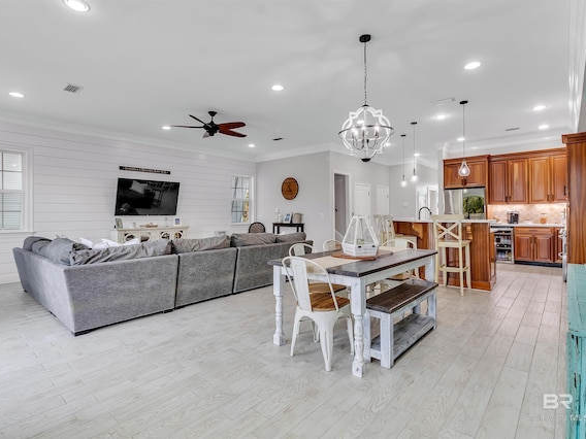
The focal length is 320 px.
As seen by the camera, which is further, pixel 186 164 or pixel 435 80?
pixel 186 164

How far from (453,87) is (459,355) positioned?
3.38 metres

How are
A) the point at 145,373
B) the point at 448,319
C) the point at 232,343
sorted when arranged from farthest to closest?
the point at 448,319 → the point at 232,343 → the point at 145,373

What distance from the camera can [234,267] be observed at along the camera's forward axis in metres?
4.36

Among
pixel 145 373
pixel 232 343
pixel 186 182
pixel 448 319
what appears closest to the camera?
pixel 145 373

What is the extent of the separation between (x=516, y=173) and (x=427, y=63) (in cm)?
494

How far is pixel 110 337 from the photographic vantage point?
3.00 meters

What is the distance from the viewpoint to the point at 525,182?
704 cm

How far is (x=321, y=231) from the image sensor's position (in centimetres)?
762

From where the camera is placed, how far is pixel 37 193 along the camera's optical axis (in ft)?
17.6

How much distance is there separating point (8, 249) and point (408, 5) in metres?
6.61

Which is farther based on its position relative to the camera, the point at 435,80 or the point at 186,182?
the point at 186,182

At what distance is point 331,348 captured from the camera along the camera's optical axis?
2.43 meters

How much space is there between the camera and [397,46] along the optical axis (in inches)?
127

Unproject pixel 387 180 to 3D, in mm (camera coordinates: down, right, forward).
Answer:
(-1229, 2986, 10226)

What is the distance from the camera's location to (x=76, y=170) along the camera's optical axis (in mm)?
5804

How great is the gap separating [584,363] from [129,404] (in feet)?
7.49

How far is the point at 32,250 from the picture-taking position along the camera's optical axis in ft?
13.0

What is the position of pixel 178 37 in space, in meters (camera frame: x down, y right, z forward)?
(-1.74, -1.09, 3.00)

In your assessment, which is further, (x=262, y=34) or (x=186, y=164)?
(x=186, y=164)

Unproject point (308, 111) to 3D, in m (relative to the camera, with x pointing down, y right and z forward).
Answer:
(-1.77, 0.26, 5.24)

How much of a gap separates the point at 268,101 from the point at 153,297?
10.3ft

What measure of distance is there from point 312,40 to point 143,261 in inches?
112
